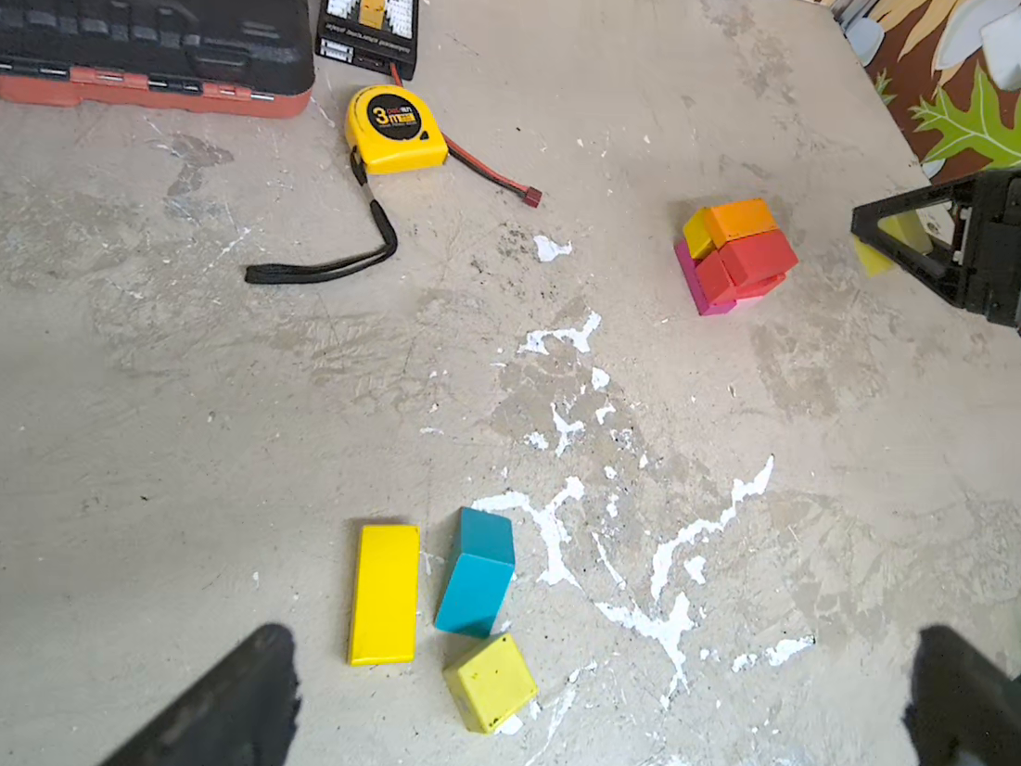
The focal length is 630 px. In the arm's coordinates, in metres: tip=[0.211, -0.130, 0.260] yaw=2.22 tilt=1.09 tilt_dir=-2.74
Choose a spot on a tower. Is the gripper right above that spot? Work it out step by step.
Tower: pixel (742, 258)
Where the gripper would land: (359, 718)
Error right in the picture ≈ 0.203 m
Error up in the picture ≈ 0.266 m
Picture right, in the arm's axes = (cos(yaw), sin(yaw)) = (cos(2.22), sin(2.22)) = (-0.605, 0.797)
Picture up, in the arm's axes = (-sin(yaw), cos(yaw)) = (-0.797, -0.605)
Move = error right · picture right + error up · picture up = 0.203 · (-0.605, 0.797) + 0.266 · (-0.797, -0.605) = (-0.335, 0.001) m
New position = tip + move = (0.211, -0.130) + (-0.335, 0.001) = (-0.124, -0.129) m
Distance to move = √((-0.335)² + 0.001²) = 0.335 m
Lined up (within 0.02 m)? 0.335 ≥ 0.02, so no
